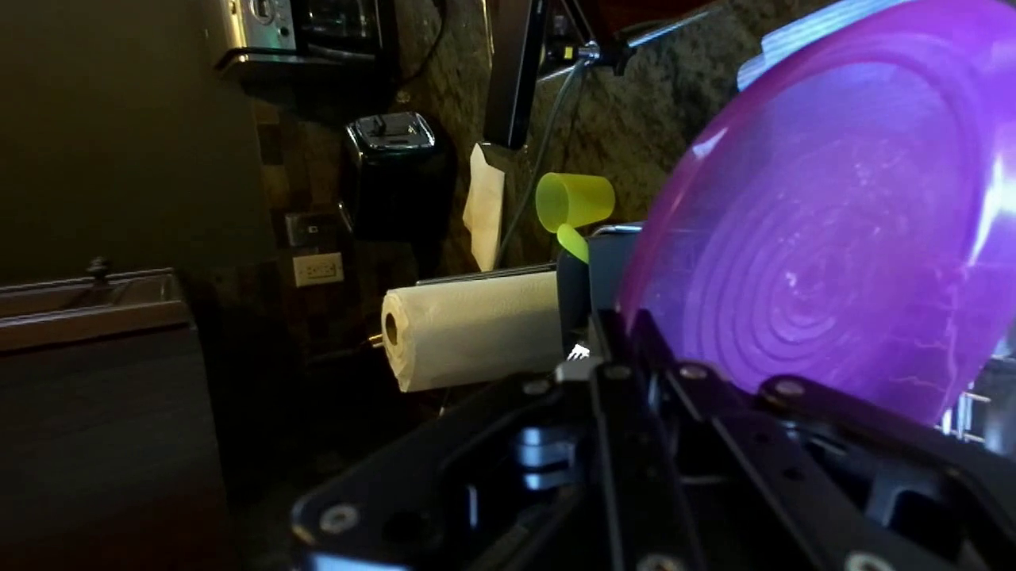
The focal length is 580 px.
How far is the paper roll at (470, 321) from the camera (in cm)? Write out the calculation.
Physical span ≈ 13.2 cm
Edge pixels: (466, 281), (477, 381)
Apparent span = √((477 - 466)² + (381 - 281)²) = 101 px
Distance from the camera = focal length · physical span / apparent span = 580 · 13.2 / 101 = 75.8 cm
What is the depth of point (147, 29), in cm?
130.6
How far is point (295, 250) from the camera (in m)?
1.505
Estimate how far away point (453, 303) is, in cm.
73.5
